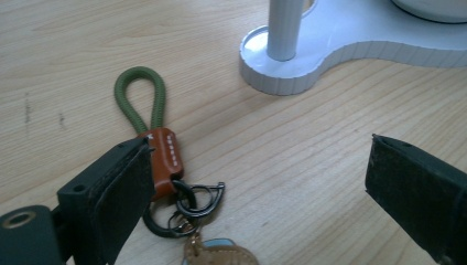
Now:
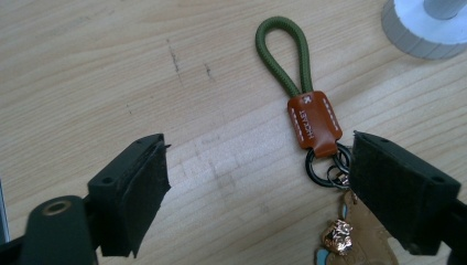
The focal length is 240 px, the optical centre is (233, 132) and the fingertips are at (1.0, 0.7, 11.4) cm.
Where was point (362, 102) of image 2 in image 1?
[218, 138]
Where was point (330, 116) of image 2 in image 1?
[171, 152]
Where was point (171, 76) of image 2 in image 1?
[17, 128]
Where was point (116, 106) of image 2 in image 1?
out of view
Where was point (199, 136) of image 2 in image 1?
[29, 190]
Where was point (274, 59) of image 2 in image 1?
[131, 103]
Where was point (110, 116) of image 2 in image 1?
out of view
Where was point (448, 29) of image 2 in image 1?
[288, 68]
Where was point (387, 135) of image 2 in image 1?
[242, 170]
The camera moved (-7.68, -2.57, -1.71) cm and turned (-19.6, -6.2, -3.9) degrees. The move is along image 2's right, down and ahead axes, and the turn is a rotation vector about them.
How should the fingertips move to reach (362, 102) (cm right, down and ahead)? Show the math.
Same point in image 1: (218, 138)
Lens distortion: small
With the camera's turn undone = (218, 138) rotated by (19.6, 6.2, 3.9) degrees = (247, 53)
Disparity in x = 247 - 362 = -115 px
Pixels from centre = 247 - 233 = 14 px
Depth = (focal length * move right - pixels from centre * move ahead) / disparity = (240 * (-7.68) - 14 * (-1.71)) / (-115) = (-1843.2 - (-23.94)) / (-115) = -1819.26 / (-115) = 15.8 cm
Right of the camera = (x - centre x) * depth / focal length = (362 - 233) * 15.8 / 240 = 8.5 cm
Down from the camera = (y - centre y) * depth / focal length = (102 - 132) * 15.8 / 240 = -2.0 cm
Offset = (right, down, depth) - fingertips = (8.5, -2.0, 15.8) - (1.0, 0.7, 11.4) = (7.5, -2.7, 4.4) cm
If I closed now, would that point be between the fingertips? no
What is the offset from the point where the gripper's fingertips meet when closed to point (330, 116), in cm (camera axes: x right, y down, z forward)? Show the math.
Same point in image 1: (171, 152)
Lens distortion: small
With the camera's turn undone = (171, 152) rotated by (19.6, 6.2, 3.9) degrees = (198, 65)
Disparity in x = 198 - 330 = -132 px
Pixels from centre = 198 - 233 = -35 px
Depth = (focal length * move right - pixels from centre * move ahead) / disparity = (240 * (-7.68) - (-35) * (-1.71)) / (-132) = (-1843.2 - 59.85) / (-132) = -1903.05 / (-132) = 14.4 cm
Right of the camera = (x - centre x) * depth / focal length = (330 - 233) * 14.4 / 240 = 5.8 cm
Down from the camera = (y - centre y) * depth / focal length = (116 - 132) * 14.4 / 240 = -1.0 cm
Offset = (right, down, depth) - fingertips = (5.8, -1.0, 14.4) - (1.0, 0.7, 11.4) = (4.8, -1.7, 3.0) cm
If I closed now, would that point be between the fingertips? no
